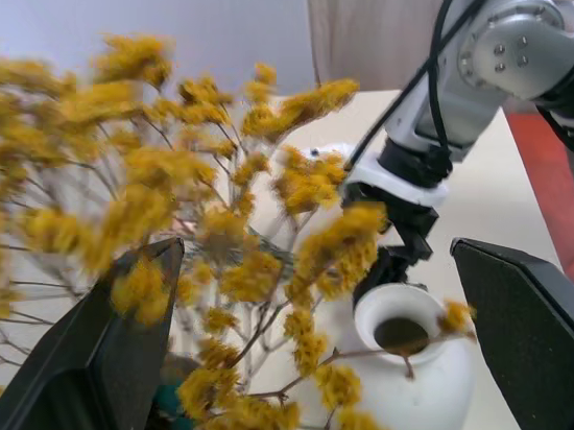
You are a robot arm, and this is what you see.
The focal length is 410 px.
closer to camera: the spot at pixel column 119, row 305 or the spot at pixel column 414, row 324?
spot at pixel column 119, row 305
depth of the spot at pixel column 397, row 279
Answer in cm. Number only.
31.3
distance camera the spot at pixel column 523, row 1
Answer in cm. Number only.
22.4
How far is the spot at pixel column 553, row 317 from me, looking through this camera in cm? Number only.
6.8
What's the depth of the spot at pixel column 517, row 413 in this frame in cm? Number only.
7.7
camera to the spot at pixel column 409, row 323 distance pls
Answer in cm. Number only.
22.7
